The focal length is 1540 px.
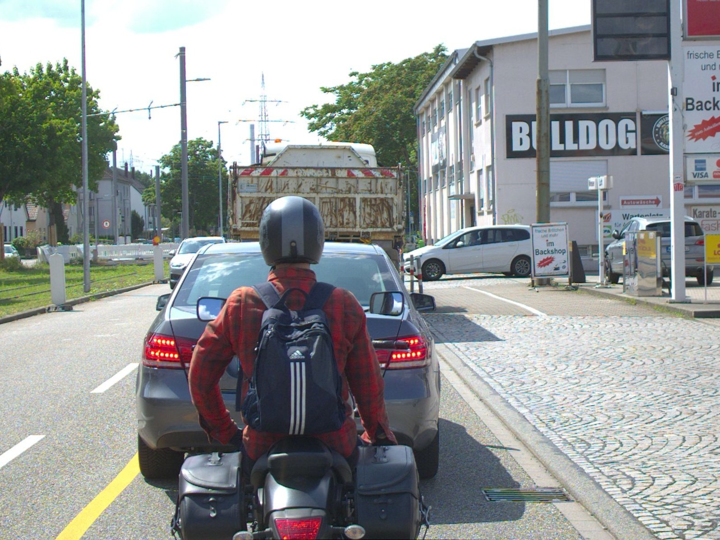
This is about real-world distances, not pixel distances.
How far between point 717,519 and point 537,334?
13882mm

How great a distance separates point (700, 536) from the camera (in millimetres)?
7657

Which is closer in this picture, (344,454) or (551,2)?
(344,454)

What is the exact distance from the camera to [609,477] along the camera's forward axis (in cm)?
965

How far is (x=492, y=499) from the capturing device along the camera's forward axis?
9.10 metres

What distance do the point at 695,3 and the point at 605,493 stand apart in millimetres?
18413

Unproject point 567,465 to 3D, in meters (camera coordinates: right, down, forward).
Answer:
(1.37, 1.28, 10.18)

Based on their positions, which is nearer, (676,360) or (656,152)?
(676,360)

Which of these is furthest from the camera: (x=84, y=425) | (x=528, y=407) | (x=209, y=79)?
(x=209, y=79)

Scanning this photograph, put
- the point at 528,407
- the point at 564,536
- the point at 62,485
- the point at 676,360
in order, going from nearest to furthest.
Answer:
the point at 564,536
the point at 62,485
the point at 528,407
the point at 676,360

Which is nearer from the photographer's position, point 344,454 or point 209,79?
point 344,454

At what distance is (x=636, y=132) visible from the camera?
165 ft

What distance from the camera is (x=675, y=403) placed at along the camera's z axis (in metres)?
13.0

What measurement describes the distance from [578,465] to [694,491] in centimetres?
123

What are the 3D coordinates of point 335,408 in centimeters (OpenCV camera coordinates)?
(-8, 47, 520)

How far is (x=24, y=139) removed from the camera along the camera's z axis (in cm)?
7409

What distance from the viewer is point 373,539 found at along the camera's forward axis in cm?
491

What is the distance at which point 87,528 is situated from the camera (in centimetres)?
812

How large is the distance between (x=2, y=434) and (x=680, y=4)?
17.3 m

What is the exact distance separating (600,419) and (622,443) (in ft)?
5.31

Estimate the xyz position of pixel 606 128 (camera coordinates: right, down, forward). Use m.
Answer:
(8.02, -4.58, 50.18)

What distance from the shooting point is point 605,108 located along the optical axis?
165ft

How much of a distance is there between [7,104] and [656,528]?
67.5 meters
